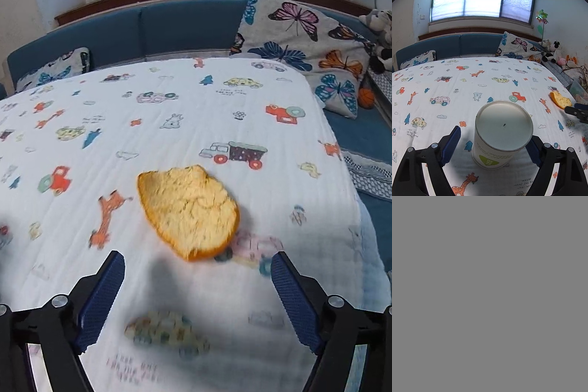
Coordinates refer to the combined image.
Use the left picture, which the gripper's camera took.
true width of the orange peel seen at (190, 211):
5.4 centimetres
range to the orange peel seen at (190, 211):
14.6 centimetres
